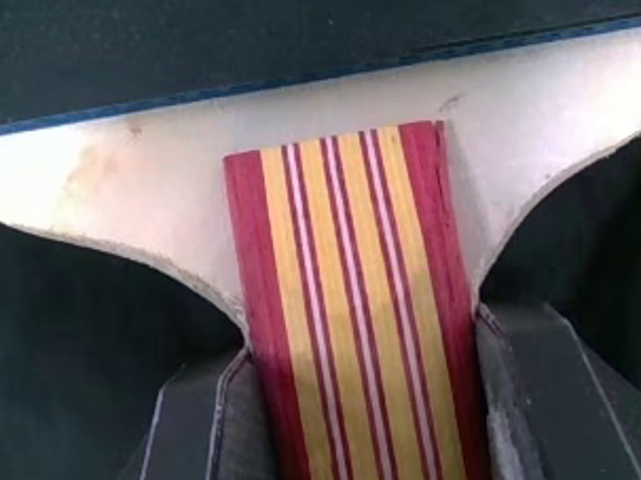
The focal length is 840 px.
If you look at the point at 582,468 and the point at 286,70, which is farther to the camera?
the point at 286,70

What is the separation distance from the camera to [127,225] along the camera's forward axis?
9.7cm

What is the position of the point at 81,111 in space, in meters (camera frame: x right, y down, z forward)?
(-0.028, -0.015, 0.097)

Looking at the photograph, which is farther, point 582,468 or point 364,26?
point 364,26

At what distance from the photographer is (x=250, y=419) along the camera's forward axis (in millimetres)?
85

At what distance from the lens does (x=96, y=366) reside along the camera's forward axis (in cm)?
11.6

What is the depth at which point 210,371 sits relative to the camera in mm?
89

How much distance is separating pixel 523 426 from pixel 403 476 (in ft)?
0.068

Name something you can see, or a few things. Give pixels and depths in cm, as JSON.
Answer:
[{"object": "striped wooden handle", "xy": [375, 407], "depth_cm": 8.8}]

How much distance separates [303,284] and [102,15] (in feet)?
0.126

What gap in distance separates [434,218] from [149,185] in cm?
3.3

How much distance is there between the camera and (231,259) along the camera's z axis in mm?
96

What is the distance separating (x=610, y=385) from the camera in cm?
7.2

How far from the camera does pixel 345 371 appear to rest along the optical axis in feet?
0.292

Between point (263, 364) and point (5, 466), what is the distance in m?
0.049

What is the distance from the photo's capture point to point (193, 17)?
9.7cm

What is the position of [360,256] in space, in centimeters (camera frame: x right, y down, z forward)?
(0.4, 0.2, 9.2)

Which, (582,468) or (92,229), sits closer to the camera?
(582,468)
